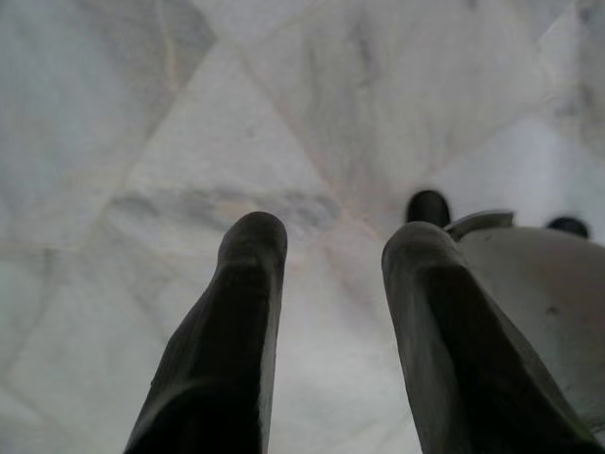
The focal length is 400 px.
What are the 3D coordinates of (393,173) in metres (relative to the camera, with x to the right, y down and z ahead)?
(0.143, -0.084, 0.623)

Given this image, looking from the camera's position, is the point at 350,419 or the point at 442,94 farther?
the point at 350,419

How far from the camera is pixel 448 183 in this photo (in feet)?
2.022

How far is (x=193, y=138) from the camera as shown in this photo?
0.650 metres

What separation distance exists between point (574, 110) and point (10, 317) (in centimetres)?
105.7

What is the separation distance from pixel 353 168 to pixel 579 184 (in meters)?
0.345

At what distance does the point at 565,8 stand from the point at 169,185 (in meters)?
0.661

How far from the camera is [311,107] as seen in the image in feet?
2.049

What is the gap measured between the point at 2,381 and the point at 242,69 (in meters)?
0.801

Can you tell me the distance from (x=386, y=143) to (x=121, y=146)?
438 mm

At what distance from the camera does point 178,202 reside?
66.8cm

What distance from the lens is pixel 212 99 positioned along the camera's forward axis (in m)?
0.639

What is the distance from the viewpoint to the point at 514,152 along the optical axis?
1.970ft

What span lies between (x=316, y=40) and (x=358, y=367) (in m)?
0.532

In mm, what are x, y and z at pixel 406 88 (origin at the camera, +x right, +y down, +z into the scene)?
(159, -211, 606)

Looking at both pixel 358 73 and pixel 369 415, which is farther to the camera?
pixel 369 415

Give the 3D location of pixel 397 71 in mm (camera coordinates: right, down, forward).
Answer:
(145, -238, 604)

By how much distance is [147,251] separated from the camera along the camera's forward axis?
687mm

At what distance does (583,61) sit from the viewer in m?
0.577

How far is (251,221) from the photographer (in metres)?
0.102

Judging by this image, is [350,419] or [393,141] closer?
[393,141]
